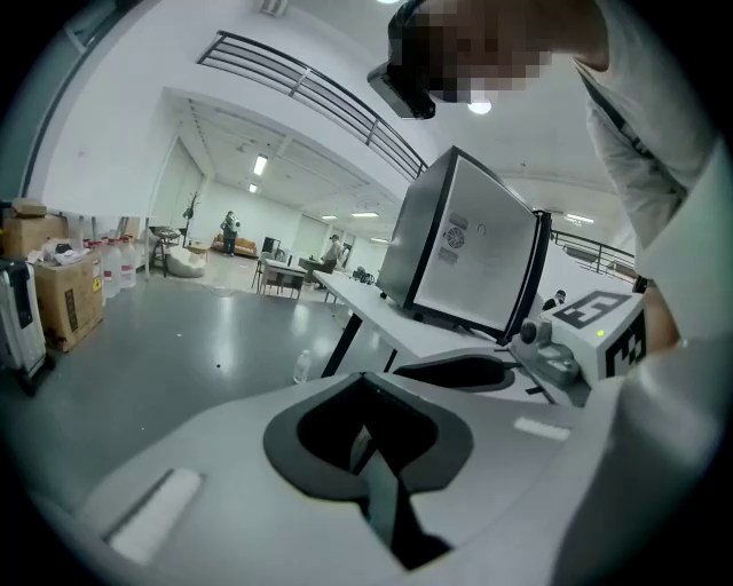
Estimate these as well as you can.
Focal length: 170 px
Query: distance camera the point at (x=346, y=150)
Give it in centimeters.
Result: I'd say 229.1 centimeters.
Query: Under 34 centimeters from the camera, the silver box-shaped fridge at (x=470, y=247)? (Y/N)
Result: N
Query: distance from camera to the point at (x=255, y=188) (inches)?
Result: Somewhere near 184.9 inches.
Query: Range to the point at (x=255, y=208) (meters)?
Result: About 5.470 meters.
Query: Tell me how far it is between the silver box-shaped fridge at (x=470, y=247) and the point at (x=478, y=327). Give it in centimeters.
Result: My estimate is 34.5 centimeters.
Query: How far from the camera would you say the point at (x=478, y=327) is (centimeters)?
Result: Approximately 46.5 centimeters.
